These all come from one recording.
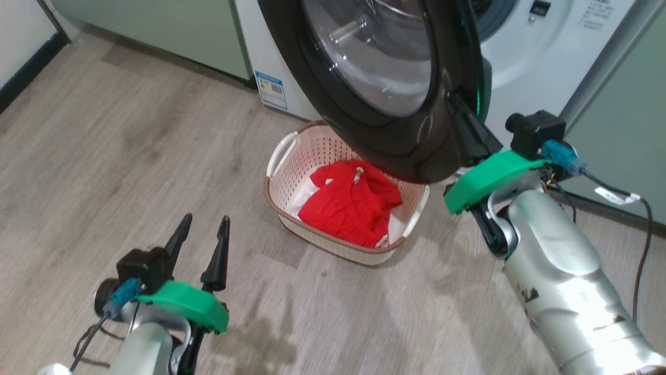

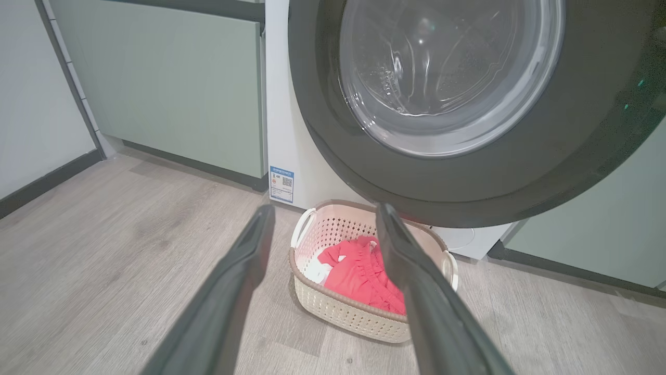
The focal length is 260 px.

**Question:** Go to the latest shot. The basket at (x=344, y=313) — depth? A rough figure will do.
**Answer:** Approx. 46 centimeters.

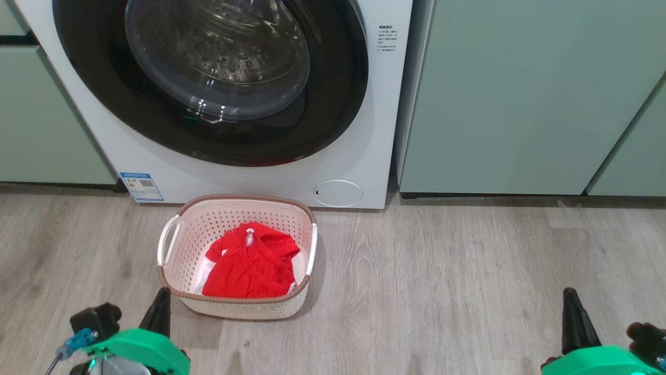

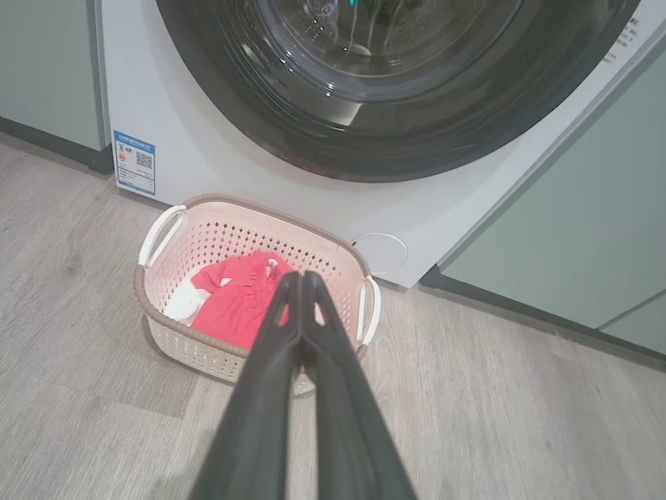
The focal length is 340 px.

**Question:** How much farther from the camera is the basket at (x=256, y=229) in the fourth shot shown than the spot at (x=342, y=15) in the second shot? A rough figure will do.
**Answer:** 13 centimeters.

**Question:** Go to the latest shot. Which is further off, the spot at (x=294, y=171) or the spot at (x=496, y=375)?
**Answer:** The spot at (x=496, y=375).

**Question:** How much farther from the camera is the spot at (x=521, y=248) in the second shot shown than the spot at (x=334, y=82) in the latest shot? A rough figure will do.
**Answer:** 17 centimeters.

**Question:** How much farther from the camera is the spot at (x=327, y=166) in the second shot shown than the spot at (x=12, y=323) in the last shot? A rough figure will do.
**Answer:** 20 centimeters.

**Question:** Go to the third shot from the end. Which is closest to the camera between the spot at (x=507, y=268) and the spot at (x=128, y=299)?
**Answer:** The spot at (x=128, y=299).

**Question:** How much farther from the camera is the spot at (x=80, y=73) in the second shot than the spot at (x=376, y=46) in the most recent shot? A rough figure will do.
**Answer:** 22 centimeters.

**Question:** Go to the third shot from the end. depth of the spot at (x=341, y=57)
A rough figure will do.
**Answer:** Approx. 48 centimeters.

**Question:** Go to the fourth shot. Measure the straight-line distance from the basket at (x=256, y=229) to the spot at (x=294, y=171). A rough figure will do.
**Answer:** Approx. 11 centimeters.

